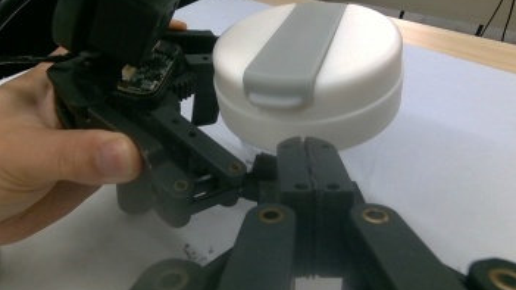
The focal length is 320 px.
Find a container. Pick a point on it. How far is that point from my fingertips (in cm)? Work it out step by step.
Where the fingertips would meet: pixel (299, 162), depth ≈ 11.2 cm
Container: pixel (309, 71), depth ≈ 11.0 cm
Forward = object depth - fingertip depth = 11.0 - 11.2 = -0.2 cm
Right of the fingertips ≈ 0.3 cm
Down from the fingertips ≈ -3.2 cm
Distance = √(forward² + right² + down²) = √((-0.2)² + 0.3² + (-3.2)²) = 3.2 cm
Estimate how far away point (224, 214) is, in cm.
21.2
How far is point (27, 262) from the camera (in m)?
0.20
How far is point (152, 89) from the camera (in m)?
0.13
